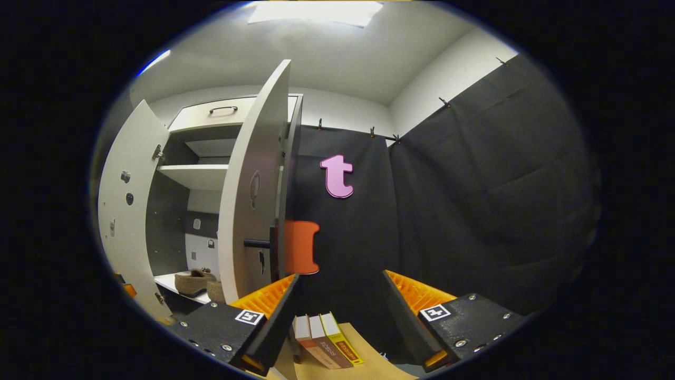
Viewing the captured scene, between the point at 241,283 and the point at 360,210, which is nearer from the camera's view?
the point at 241,283

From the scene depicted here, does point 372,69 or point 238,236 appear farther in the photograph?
point 372,69

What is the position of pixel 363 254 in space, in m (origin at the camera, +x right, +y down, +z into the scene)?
(0.128, 0.348, 0.793)

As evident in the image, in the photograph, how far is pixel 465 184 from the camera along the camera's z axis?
1.730 ft

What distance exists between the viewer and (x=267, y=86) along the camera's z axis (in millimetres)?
184

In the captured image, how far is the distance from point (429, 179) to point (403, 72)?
1.522 meters

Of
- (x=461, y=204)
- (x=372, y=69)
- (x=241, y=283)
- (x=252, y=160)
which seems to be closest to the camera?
(x=241, y=283)

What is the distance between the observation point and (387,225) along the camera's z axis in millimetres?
858

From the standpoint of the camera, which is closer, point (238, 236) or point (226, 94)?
point (238, 236)

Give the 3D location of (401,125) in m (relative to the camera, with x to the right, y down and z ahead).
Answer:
(0.666, -0.805, 1.536)

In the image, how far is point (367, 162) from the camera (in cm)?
98.0

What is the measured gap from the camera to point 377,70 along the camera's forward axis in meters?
1.301

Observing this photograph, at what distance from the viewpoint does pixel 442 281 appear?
1.726 feet

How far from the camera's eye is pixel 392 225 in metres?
0.859

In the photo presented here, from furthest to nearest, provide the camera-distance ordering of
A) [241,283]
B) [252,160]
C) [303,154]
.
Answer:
[303,154] → [252,160] → [241,283]

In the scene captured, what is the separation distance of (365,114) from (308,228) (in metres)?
1.586

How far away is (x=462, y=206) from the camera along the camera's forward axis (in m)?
0.535

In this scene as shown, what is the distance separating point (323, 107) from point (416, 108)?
0.969 meters

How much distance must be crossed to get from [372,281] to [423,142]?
0.870 metres

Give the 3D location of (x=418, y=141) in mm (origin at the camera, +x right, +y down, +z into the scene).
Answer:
(451, -329, 816)

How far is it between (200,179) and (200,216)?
0.798ft

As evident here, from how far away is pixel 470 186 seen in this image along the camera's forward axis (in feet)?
1.663

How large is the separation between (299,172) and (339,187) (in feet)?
0.781
